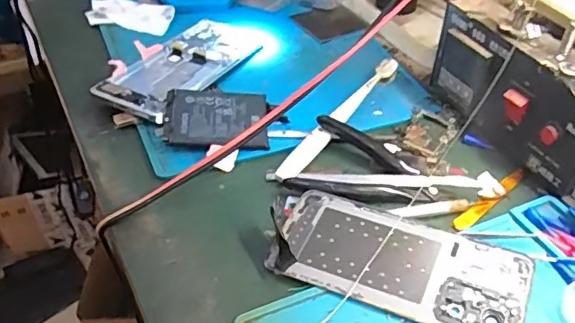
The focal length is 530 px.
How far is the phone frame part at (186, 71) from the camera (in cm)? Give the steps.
Edge pixels: (125, 112), (252, 29)
Real size across the line of sight ≈ 13.7 cm
Size in pixels = √((252 - 125)² + (112 - 29)²) = 152 px
Distance = focal length · real size / size in pixels = 530 · 13.7 / 152 = 47.8 cm
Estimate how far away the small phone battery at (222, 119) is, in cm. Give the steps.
Edge pixels: (165, 111), (267, 111)
Real size across the line of sight ≈ 8.1 cm
Size in pixels = 267 - 165 = 102 px
Distance = focal length · real size / size in pixels = 530 · 8.1 / 102 = 42.1 cm
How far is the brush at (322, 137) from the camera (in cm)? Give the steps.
Edge pixels: (395, 59), (278, 181)
Real size across the line of sight ≈ 14.0 cm
Size in pixels = √((395 - 278)² + (181 - 59)²) = 169 px
Distance = focal length · real size / size in pixels = 530 · 14.0 / 169 = 43.9 cm
